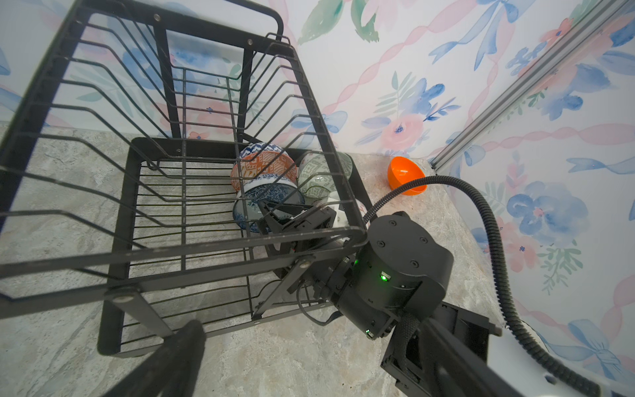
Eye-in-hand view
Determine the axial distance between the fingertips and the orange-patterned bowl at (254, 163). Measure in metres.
0.318 metres.

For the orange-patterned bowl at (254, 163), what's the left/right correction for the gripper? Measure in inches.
Left by 3.8 inches.

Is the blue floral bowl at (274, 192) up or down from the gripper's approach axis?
Down.

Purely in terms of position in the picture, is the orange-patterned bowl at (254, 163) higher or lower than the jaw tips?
Higher.

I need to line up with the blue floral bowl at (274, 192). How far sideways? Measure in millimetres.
Left by 56 millimetres.

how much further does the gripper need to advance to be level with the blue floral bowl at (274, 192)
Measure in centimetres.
26.5 centimetres.

